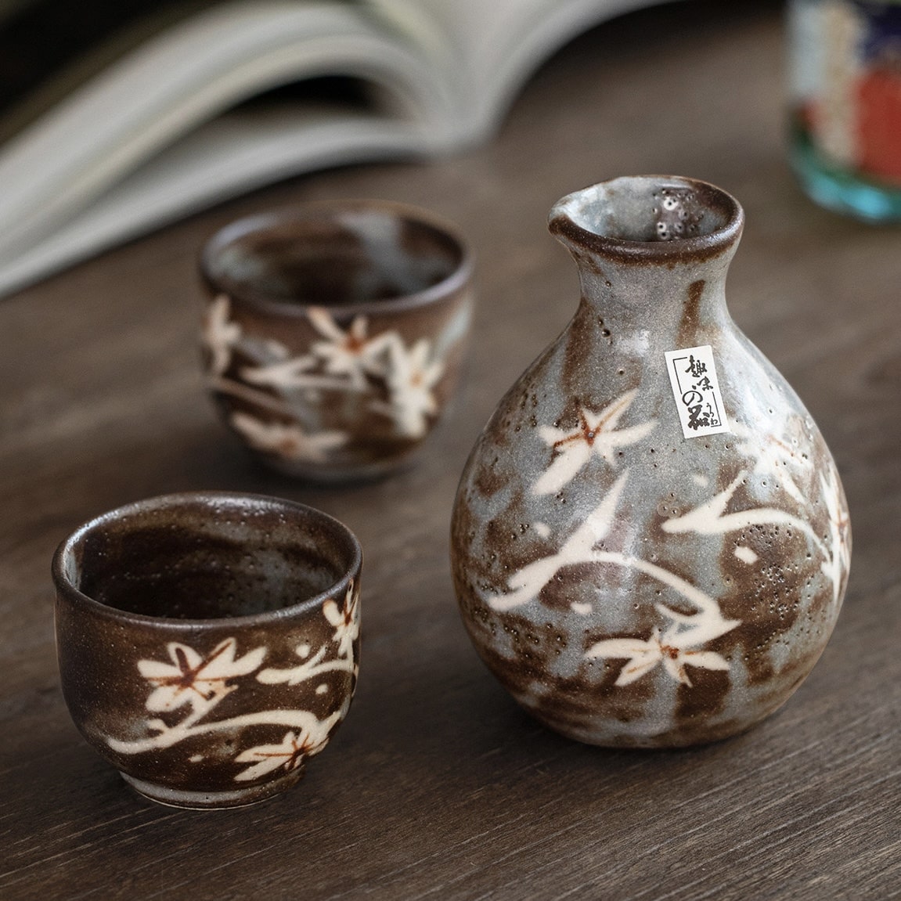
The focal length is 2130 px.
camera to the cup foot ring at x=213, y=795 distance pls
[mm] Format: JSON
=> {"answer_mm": 428}
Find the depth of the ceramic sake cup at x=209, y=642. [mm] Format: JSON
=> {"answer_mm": 404}
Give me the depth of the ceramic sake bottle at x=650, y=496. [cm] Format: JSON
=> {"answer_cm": 41.6}
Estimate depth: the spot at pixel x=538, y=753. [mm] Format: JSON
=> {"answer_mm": 453}
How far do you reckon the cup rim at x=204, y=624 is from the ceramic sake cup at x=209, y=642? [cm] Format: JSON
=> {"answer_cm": 0.4}
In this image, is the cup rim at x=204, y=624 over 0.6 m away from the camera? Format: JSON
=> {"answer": false}
